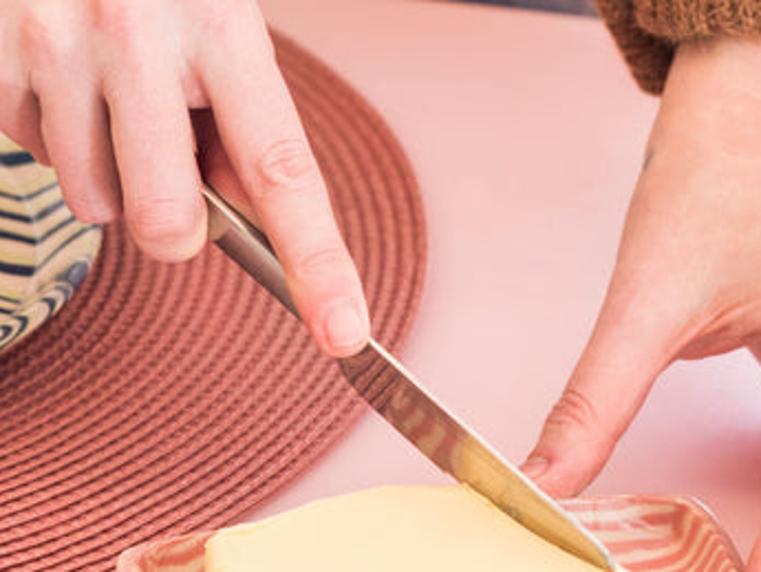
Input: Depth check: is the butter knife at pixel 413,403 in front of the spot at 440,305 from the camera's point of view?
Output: yes
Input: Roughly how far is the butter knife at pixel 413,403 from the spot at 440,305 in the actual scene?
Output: From the butter knife at pixel 413,403 to the spot at 440,305 it is 6.0in.
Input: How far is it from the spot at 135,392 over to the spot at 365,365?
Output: The spot at 365,365 lies at a distance from the spot at 135,392 of about 4.4in.
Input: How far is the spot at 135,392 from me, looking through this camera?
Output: The spot at 135,392 sits 30.2in from the camera.
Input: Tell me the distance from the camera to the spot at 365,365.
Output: The spot at 365,365 lies at roughly 26.8in from the camera.
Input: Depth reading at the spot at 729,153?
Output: The distance between the camera and the spot at 729,153 comes out to 30.5in.
